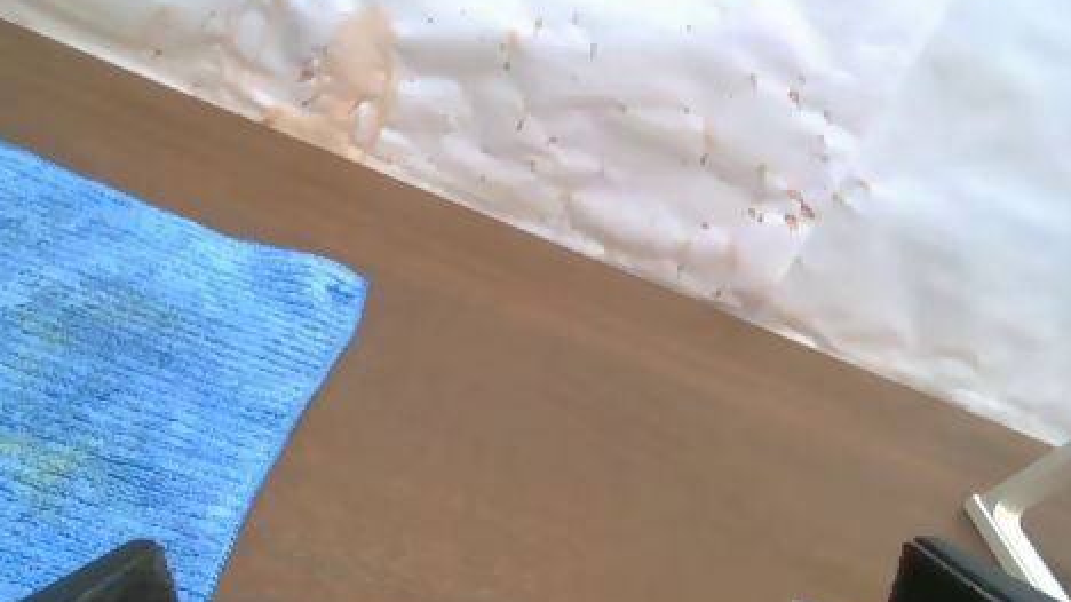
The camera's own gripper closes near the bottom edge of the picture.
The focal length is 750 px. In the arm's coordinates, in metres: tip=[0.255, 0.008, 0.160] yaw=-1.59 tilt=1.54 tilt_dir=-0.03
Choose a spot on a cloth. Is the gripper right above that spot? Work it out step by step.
Cloth: pixel (69, 353)
Spot straight below the gripper: below the image
Error right in the image: about -0.150 m
Error up in the image: about 0.186 m
Image right, in the arm's axes = (cos(yaw), sin(yaw)) = (cos(-1.59), sin(-1.59)) = (-0.019, -1.000)
Image up, in the arm's axes = (-sin(yaw), cos(yaw)) = (1.000, -0.019)
Move = error right * image right + error up * image up = -0.150 * (-0.019, -1.000) + 0.186 * (1.000, -0.019) = (0.189, 0.146) m
Target = tip + move = (0.255, 0.008) + (0.189, 0.146) = (0.444, 0.154) m
Length of the move = sqrt(0.189^2 + 0.146^2) = 0.239 m
Lined up (within 0.02 m)? 0.239 >= 0.02, so no
